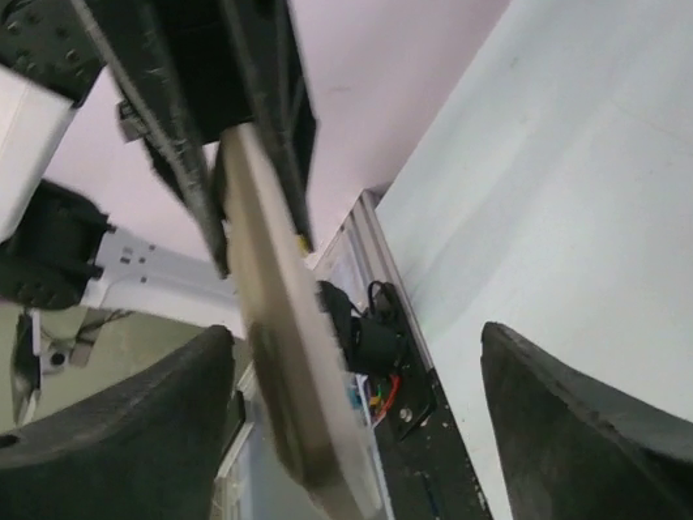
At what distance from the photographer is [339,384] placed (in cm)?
13.3

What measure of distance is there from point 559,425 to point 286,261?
87mm

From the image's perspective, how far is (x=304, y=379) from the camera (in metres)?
0.13

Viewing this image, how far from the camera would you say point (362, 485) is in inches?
5.13

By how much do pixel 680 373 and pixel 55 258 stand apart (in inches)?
18.58

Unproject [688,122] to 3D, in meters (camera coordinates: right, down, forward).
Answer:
(0.254, -0.102, 0.408)

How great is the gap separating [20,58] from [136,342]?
76.7 cm

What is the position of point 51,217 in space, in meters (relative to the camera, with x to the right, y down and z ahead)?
(-0.247, -0.035, 0.474)

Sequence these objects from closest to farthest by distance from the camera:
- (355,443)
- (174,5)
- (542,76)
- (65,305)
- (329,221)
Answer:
1. (355,443)
2. (174,5)
3. (65,305)
4. (542,76)
5. (329,221)

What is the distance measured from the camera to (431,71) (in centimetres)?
77.6

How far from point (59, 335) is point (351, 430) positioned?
3.095 ft

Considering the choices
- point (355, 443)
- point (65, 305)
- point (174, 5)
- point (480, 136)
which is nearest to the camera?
point (355, 443)

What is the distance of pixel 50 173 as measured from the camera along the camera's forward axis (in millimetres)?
785

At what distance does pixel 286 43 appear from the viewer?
19.6 centimetres

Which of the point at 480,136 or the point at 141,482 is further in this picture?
the point at 480,136

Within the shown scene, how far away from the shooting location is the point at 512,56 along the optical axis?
0.64 meters

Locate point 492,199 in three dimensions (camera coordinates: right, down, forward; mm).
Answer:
(154, -64, 588)

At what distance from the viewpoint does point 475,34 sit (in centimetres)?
74.8

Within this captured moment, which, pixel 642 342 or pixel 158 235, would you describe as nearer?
pixel 642 342

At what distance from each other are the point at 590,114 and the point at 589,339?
0.21 m

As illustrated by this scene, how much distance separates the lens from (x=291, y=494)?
78.3 cm

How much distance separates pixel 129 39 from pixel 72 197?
35.6 centimetres
